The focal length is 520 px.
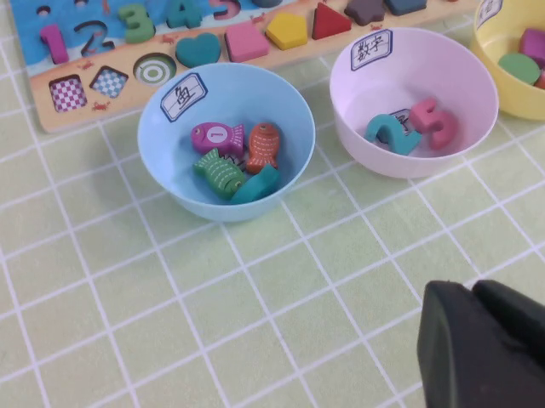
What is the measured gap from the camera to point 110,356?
0.326m

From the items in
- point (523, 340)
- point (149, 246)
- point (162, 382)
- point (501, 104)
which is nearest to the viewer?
point (523, 340)

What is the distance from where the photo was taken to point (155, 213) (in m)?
0.371

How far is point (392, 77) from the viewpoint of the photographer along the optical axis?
420 mm

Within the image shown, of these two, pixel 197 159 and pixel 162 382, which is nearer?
pixel 162 382

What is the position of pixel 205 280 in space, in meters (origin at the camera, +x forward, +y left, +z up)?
(0.349, 0.046, -0.048)

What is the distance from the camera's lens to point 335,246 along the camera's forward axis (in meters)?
0.361

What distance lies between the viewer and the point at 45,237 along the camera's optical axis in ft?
1.188

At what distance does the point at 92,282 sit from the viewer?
0.347 meters

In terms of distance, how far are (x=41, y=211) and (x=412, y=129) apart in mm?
281

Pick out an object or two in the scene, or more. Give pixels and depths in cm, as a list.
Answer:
- bowl (161, 174): 36.4 cm

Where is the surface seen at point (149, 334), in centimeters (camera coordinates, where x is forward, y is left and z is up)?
(33.2, 7.9, -8.0)

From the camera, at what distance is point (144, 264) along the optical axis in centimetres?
35.4

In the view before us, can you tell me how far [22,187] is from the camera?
38.0 centimetres

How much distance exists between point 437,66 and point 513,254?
0.503 feet

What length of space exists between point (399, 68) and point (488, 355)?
369mm

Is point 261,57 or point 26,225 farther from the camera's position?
point 261,57

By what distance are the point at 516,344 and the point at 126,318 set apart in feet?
0.951
